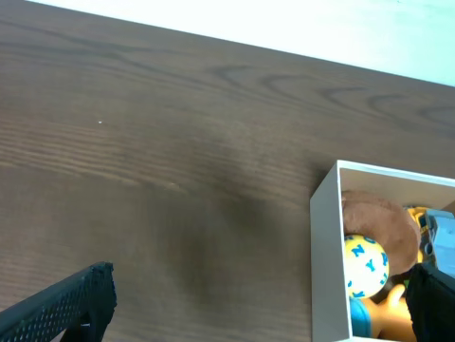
What lateral offset do the fingertips have to make up to be aligned with the brown plush? Answer in a sentence.
The lateral offset of the brown plush from the gripper fingertips is 0.136 metres to the right.
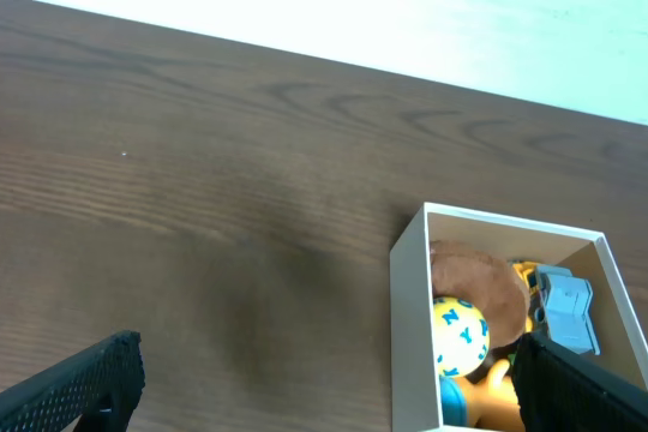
What lateral offset do the fingertips have to make up to be aligned with the brown plush? Answer in a sentence.
The lateral offset of the brown plush from the gripper fingertips is 0.133 metres to the right.
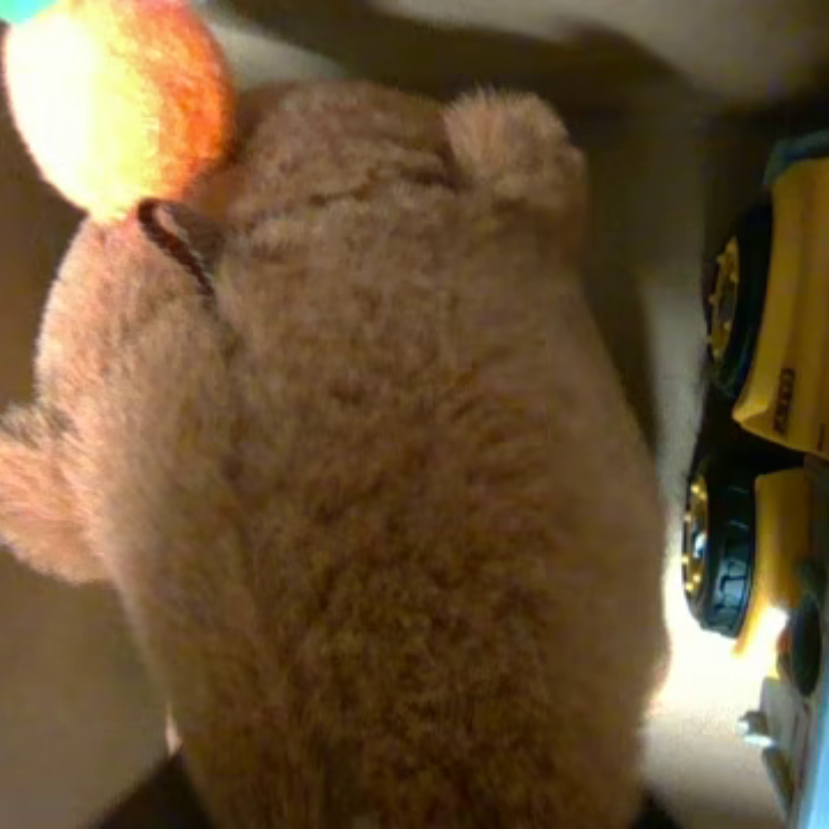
What lateral offset do the fingertips have to make up to be aligned with the brown plush? Answer in a sentence.
The lateral offset of the brown plush from the gripper fingertips is 0.007 metres to the left.
